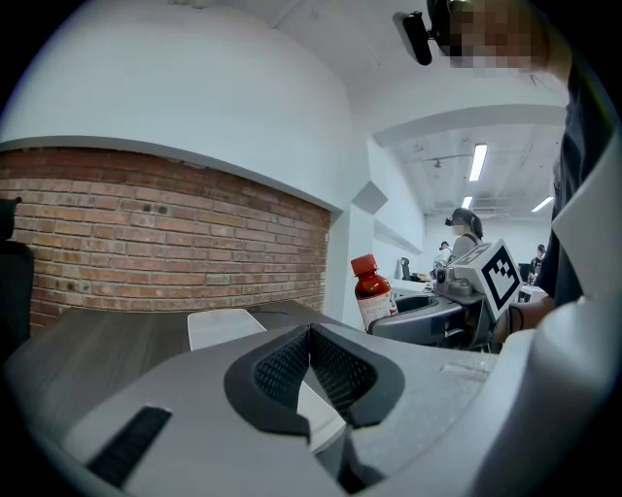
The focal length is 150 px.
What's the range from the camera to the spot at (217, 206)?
630 millimetres
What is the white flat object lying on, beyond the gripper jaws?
The white flat object is lying on the dark table.
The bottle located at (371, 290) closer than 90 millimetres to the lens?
no
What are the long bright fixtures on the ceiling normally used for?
Lighting the room
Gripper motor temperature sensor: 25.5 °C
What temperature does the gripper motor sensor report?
25.5 °C
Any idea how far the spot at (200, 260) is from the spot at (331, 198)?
875 millimetres
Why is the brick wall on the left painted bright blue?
The brick wall is not blue; its bricks are reddish-brown.
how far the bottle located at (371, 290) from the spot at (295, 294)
881 millimetres
